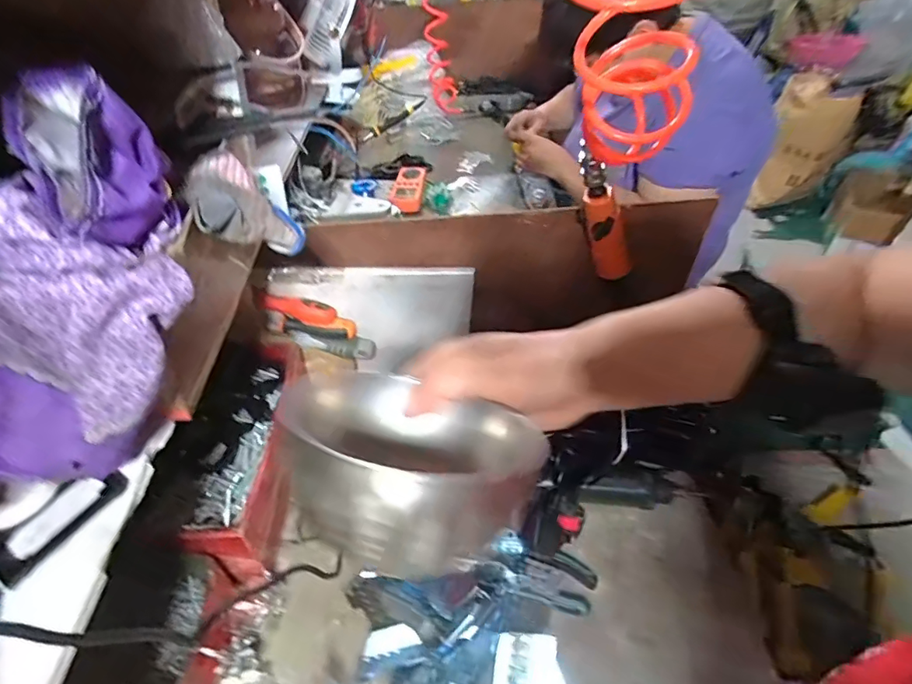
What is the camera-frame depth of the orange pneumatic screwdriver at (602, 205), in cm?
56.5
